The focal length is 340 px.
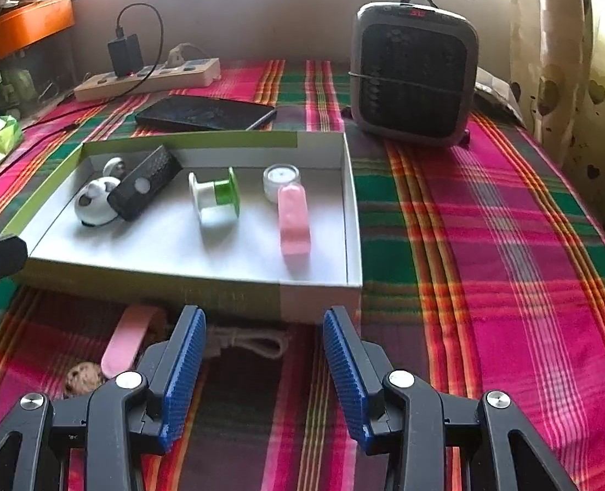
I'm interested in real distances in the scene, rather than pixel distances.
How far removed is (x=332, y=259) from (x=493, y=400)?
0.469ft

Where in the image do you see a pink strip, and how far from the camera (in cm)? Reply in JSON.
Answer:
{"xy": [127, 345], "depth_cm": 13.9}

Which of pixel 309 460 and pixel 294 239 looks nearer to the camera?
pixel 309 460

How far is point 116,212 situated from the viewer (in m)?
0.225

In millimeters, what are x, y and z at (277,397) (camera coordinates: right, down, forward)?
(-11, 72, 149)

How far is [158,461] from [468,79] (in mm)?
341

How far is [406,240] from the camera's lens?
0.221 m

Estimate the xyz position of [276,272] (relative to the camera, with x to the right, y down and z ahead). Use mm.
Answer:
(-15, 16, 199)

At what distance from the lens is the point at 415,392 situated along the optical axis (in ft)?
0.248

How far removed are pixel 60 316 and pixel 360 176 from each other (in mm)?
247

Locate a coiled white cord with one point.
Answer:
[247,340]

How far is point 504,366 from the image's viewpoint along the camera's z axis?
0.154 m

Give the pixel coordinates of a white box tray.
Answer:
(349, 214)

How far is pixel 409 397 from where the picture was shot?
74 millimetres

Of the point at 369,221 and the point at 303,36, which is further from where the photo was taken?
the point at 303,36

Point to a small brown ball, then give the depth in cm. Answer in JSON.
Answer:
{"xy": [83, 378], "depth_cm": 12.2}

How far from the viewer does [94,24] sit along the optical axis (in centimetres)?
47.8

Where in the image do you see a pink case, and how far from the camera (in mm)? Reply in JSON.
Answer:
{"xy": [294, 219], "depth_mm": 198}

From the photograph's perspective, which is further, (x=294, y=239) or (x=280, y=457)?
(x=294, y=239)

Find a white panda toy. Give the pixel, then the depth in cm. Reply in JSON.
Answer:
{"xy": [94, 203], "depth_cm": 21.9}

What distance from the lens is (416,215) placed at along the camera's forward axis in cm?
23.8

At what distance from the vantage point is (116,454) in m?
0.050

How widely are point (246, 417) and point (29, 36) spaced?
0.652 metres
